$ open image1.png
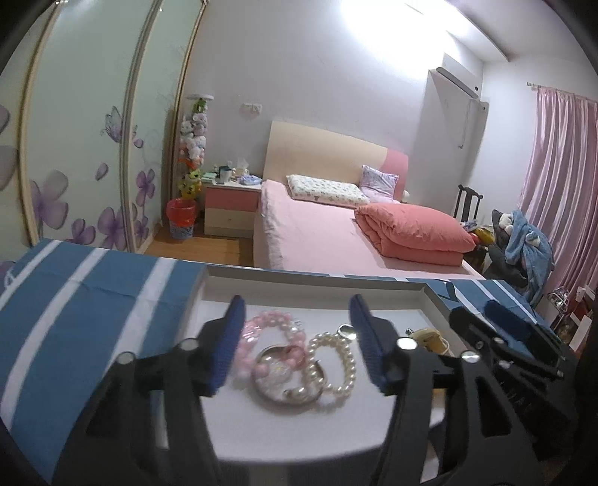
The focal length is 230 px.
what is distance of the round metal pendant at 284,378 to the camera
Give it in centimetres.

around 17.8cm

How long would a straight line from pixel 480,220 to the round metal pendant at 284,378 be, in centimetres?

around 306.0cm

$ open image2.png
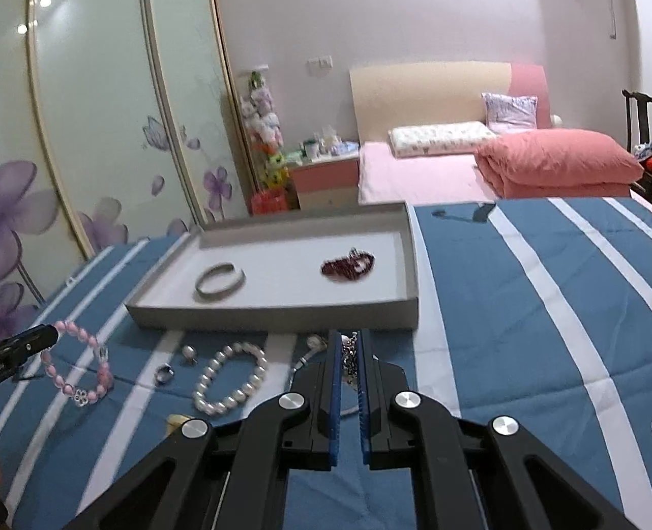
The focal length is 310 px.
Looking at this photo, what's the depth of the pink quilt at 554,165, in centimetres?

around 89.9cm

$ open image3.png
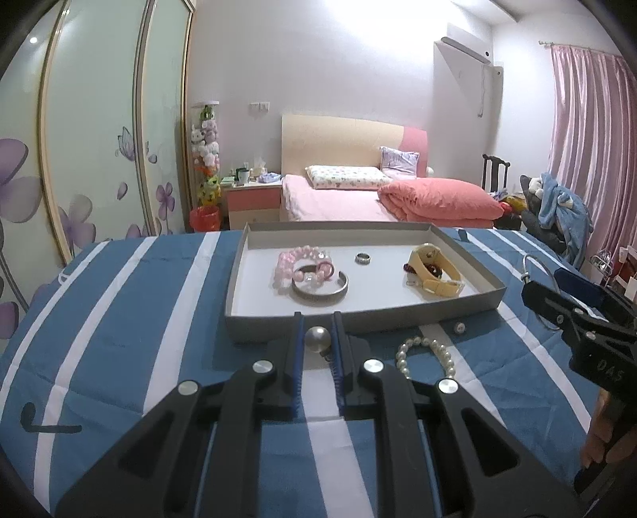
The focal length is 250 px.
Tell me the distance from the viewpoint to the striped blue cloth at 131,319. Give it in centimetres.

around 21.3cm

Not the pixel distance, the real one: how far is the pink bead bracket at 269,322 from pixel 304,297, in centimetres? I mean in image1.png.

around 6.5cm

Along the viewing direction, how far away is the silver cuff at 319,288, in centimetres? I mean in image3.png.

around 28.8cm

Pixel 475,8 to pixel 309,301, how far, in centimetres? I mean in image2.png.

around 242.2cm

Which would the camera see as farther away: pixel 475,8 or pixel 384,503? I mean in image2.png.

pixel 475,8

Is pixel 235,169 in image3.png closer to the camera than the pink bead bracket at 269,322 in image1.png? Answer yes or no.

no

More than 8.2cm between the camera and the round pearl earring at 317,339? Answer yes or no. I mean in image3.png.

yes

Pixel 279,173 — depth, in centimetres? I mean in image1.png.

around 201.1cm

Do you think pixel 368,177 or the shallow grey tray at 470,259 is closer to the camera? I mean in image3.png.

the shallow grey tray at 470,259

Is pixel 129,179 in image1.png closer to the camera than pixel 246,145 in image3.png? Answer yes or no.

yes

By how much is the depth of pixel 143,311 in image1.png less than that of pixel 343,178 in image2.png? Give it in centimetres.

179.1cm

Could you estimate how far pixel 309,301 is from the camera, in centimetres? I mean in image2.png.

around 32.0cm

